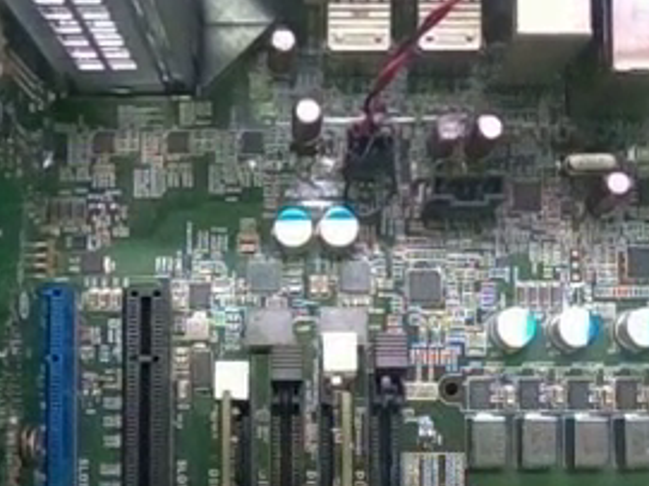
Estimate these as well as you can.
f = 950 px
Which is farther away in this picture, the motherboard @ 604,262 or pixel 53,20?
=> motherboard @ 604,262
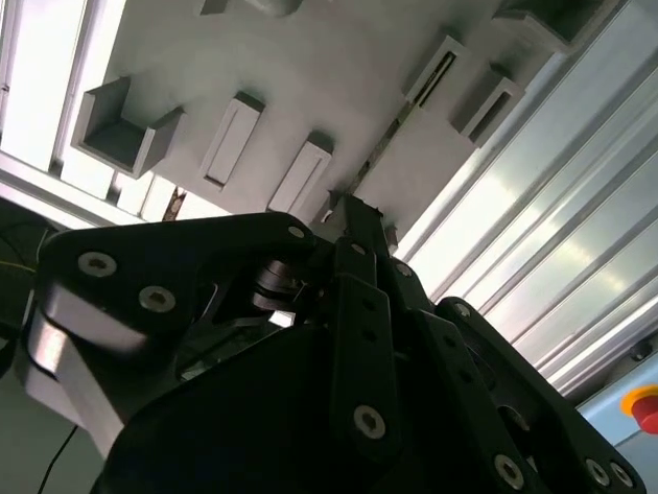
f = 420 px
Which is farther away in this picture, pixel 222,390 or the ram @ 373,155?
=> ram @ 373,155
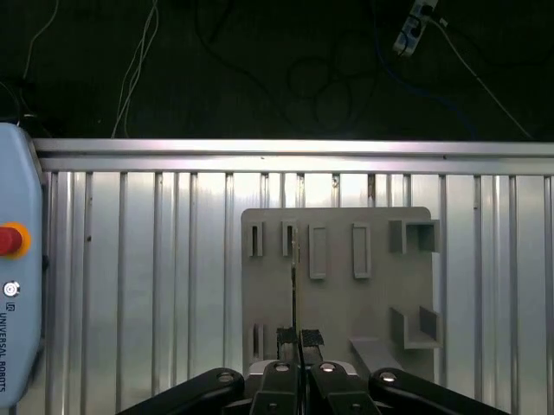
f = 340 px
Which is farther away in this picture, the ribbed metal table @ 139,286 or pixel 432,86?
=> pixel 432,86
